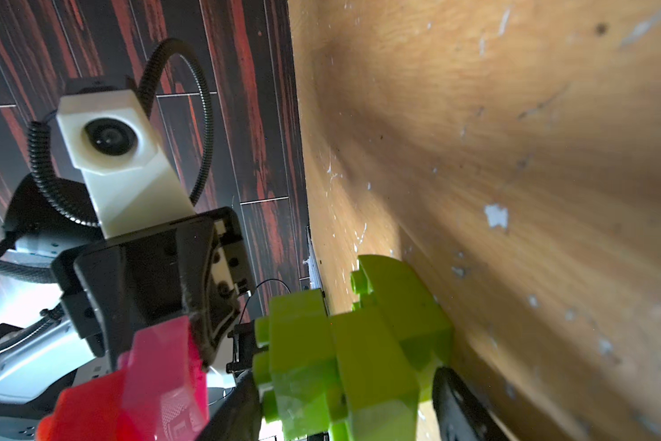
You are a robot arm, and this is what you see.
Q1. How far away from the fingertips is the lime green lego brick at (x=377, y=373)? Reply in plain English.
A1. The separation between the fingertips and the lime green lego brick at (x=377, y=373) measures 0.9 in.

